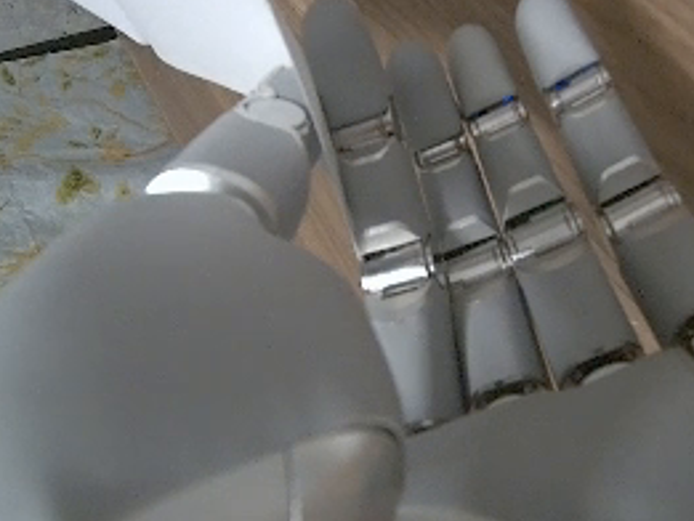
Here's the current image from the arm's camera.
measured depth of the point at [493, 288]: 4 inches
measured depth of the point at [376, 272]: 5 inches
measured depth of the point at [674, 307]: 4 inches
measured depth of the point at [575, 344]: 4 inches
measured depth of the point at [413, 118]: 5 inches
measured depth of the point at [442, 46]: 10 inches
